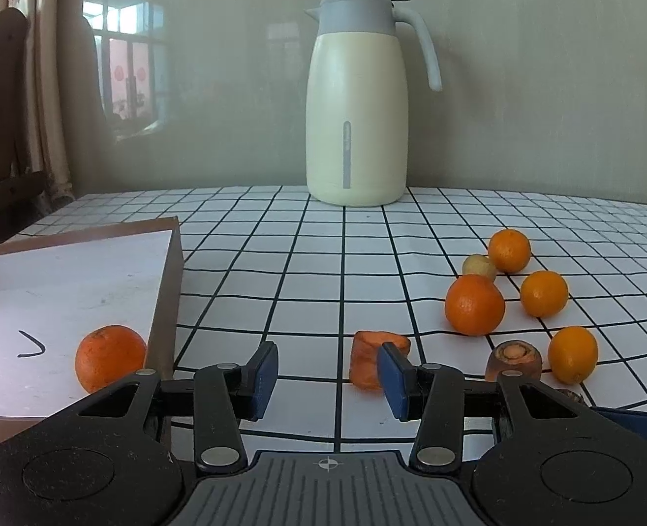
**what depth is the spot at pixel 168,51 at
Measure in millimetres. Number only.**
499

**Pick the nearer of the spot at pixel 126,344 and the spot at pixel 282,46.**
spot at pixel 126,344

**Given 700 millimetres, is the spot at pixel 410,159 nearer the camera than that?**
Yes

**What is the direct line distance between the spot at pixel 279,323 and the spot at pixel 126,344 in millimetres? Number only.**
104

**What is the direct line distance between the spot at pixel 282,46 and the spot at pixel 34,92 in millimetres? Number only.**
484

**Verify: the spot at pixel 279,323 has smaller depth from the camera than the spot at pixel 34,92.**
Yes

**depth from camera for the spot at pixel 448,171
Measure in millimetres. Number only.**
556

